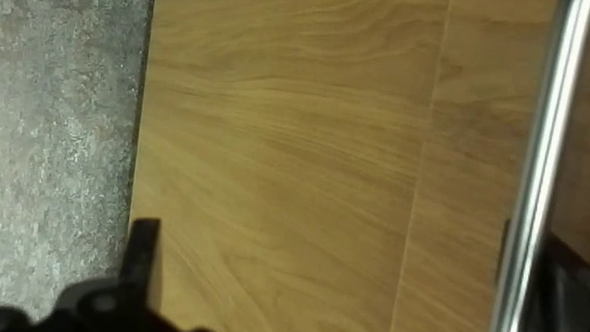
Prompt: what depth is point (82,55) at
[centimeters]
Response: 82

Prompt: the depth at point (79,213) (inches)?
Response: 34

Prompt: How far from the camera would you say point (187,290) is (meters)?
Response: 0.59

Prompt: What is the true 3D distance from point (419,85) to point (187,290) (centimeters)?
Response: 37

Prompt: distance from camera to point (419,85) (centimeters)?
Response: 30

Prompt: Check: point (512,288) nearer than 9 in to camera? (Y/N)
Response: Y.

